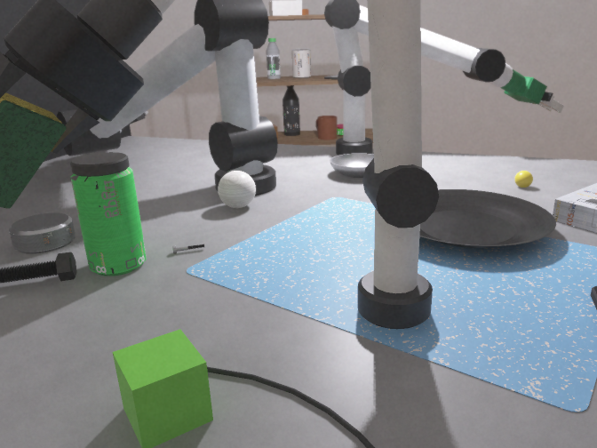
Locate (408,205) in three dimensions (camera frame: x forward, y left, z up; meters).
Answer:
(0.476, -0.104, 0.017)

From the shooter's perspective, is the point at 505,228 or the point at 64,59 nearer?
the point at 64,59

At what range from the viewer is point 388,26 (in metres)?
0.429

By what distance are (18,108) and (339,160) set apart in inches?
29.63

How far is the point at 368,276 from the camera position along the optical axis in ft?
1.838

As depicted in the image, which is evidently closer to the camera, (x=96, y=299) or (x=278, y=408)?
(x=278, y=408)

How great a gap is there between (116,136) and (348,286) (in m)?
0.693

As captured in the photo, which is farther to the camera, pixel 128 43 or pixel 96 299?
pixel 96 299

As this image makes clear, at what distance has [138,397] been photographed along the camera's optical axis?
368mm

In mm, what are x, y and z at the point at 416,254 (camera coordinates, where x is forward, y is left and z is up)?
(515, -121, -31)

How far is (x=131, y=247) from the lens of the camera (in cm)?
65.8

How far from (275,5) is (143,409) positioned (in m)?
1.725

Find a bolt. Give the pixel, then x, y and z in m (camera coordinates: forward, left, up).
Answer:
(35, 271), at (0.644, 0.330, -0.060)

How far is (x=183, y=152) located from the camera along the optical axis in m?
1.323

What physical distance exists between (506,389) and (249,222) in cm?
49.7

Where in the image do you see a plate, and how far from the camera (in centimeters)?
(485, 220), 79.0 centimeters

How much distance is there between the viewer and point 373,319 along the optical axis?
52.5cm

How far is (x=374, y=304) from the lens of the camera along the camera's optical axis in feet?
1.700

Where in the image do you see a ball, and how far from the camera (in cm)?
(523, 179), 93.5 cm

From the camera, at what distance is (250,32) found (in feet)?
2.911
